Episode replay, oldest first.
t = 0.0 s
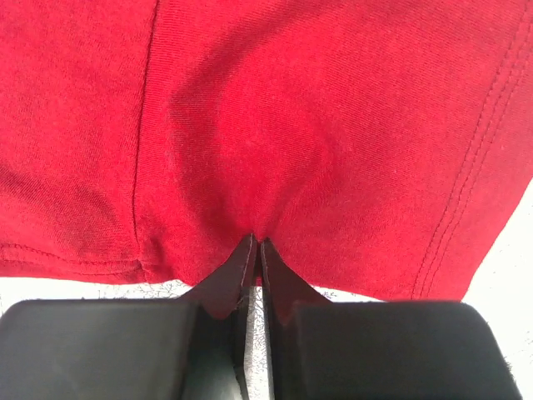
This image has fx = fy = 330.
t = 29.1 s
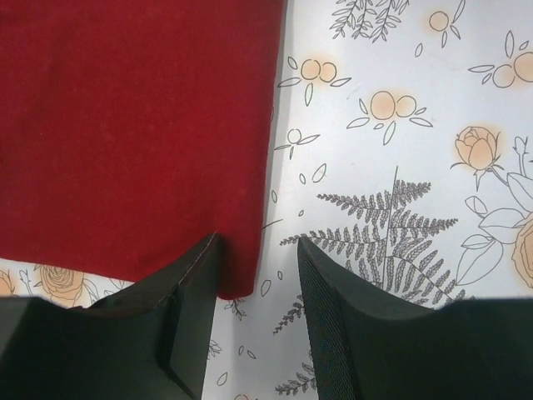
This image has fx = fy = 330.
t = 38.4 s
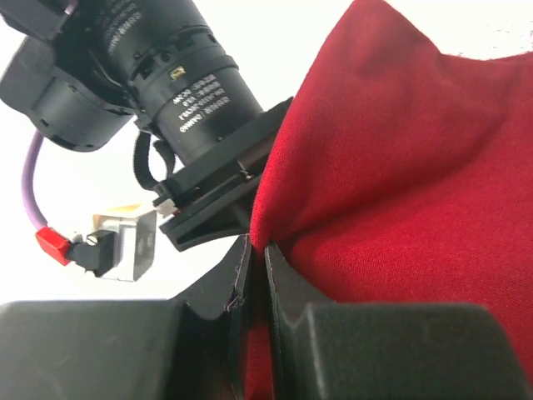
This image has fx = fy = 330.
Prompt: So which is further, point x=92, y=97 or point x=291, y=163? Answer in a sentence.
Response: My answer is point x=92, y=97.

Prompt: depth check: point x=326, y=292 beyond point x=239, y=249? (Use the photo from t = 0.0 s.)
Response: yes

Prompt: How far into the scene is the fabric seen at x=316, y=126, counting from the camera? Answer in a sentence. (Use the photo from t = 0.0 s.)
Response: It's 12.7 cm away.

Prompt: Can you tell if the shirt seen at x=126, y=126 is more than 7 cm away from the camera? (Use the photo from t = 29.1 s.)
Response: yes

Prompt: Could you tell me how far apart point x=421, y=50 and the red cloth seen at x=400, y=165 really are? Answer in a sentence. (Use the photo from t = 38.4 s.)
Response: My estimate is 7.6 cm.

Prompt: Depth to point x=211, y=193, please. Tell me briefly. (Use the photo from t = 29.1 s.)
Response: About 15.2 cm from the camera.

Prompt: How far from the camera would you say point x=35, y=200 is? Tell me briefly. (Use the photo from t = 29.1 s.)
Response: Around 16.3 cm.

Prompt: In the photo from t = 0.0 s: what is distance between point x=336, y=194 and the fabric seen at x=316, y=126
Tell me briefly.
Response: Around 2.9 cm, point to point.

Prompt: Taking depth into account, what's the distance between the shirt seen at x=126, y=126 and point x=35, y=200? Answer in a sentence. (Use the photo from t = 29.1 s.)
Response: My estimate is 6.1 cm.

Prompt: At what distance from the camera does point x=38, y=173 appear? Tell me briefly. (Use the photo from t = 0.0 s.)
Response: Depth: 13.5 cm.

